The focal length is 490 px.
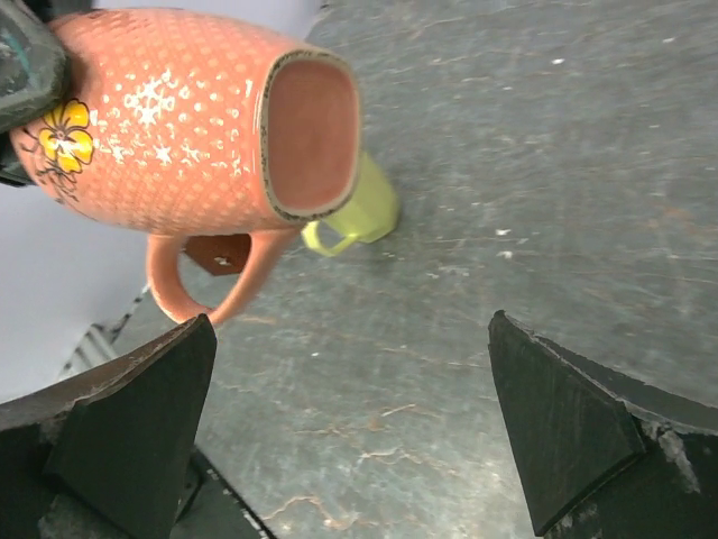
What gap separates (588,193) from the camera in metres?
0.425

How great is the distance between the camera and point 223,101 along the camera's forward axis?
12.3 centimetres

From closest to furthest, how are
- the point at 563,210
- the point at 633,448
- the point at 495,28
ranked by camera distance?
the point at 633,448
the point at 563,210
the point at 495,28

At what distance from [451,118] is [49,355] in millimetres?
701

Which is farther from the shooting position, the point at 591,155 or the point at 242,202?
the point at 591,155

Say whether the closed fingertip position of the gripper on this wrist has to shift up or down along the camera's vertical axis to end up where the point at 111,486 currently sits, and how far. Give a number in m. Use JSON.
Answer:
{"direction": "down", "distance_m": 0.022}

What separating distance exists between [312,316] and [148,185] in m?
0.407

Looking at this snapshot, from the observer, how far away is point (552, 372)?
0.330 ft

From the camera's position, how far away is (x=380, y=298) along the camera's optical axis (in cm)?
50.0

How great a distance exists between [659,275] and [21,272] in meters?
0.789

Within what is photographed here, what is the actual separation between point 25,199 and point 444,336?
2.006ft

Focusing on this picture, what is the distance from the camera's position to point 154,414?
0.104 meters

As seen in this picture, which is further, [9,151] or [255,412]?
[255,412]

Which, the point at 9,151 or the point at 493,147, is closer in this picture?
the point at 9,151

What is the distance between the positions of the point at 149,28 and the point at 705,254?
1.270 feet

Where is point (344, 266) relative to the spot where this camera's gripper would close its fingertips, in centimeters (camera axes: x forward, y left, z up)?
(39.7, 1.3, 2.0)

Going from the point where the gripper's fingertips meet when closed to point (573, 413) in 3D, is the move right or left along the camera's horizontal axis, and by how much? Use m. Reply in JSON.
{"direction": "right", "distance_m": 0.043}

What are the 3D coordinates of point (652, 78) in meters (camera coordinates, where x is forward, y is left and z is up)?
(0.439, -0.266, 0.174)

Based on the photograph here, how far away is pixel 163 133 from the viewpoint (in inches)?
5.09

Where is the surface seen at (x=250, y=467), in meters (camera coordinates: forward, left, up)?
(0.498, 0.112, -0.205)

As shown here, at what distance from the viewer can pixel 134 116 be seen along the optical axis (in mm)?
131

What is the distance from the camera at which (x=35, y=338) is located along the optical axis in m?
0.737

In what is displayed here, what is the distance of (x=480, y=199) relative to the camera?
48.5cm

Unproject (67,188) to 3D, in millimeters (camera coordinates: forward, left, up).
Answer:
(156, 95, 26)

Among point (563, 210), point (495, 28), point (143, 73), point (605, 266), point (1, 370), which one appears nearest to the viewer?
point (143, 73)

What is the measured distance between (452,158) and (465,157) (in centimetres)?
1.4

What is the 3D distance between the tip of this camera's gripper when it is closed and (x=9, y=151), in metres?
0.138
